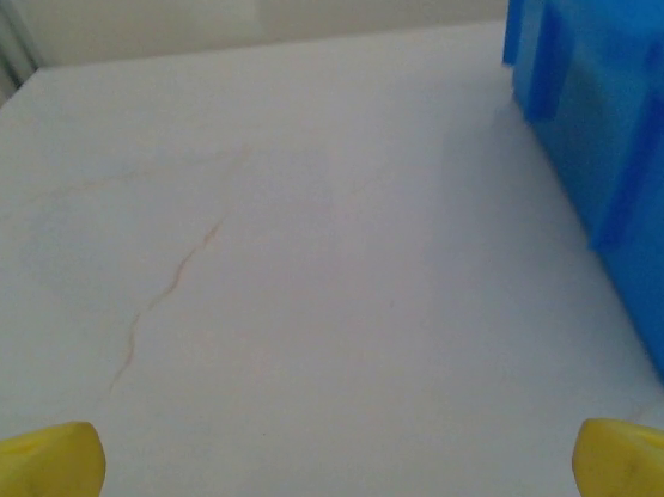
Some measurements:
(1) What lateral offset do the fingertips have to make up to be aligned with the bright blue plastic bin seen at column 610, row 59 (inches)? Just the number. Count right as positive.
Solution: 3.1
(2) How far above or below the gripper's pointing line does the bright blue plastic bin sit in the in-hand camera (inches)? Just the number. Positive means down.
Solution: -2.7
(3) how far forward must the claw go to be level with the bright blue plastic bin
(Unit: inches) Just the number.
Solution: 3.1
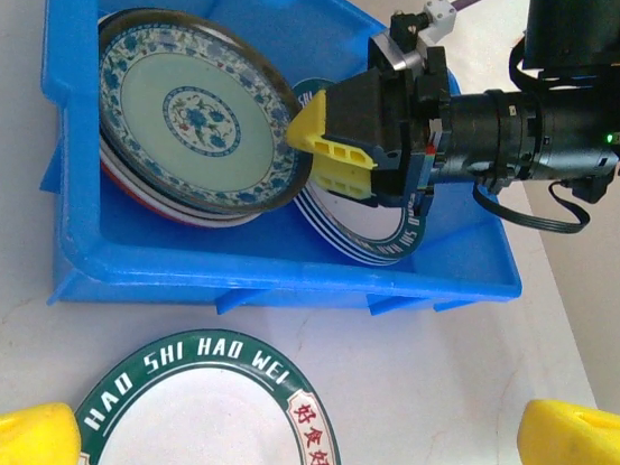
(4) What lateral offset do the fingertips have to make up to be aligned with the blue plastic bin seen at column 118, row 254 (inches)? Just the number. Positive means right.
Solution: -2.6
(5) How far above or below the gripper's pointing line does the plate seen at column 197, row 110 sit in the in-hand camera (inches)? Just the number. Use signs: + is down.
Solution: -1.4
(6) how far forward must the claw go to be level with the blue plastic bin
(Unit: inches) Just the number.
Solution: 3.1
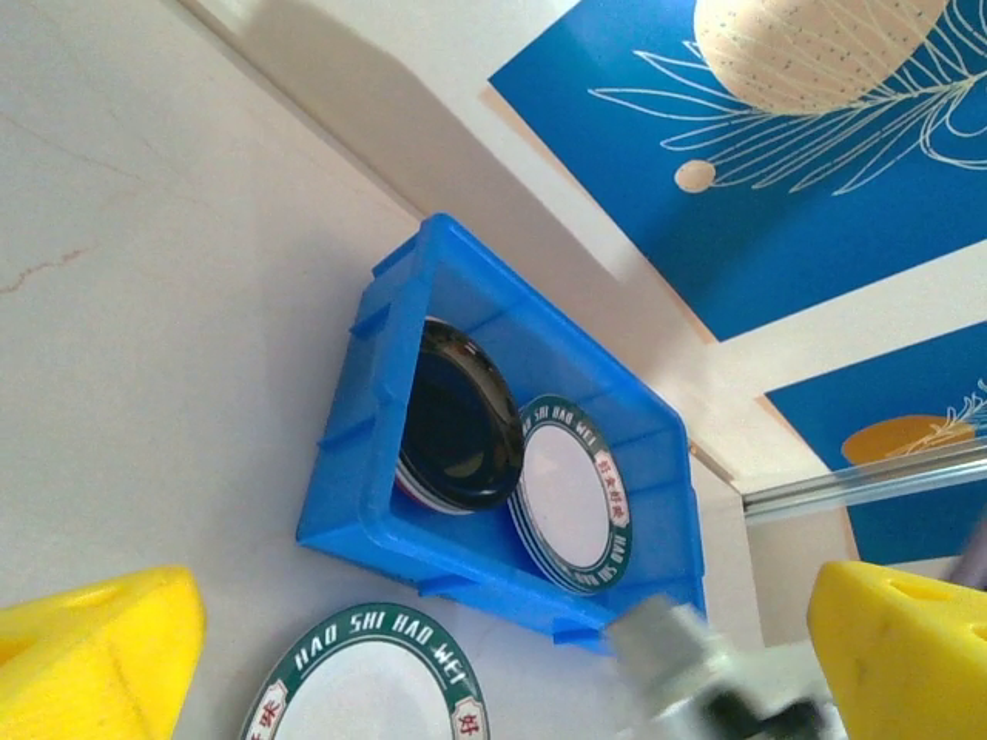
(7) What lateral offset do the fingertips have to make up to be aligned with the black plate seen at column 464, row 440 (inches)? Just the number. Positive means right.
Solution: -1.0
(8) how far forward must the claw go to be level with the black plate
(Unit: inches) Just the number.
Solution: 12.7
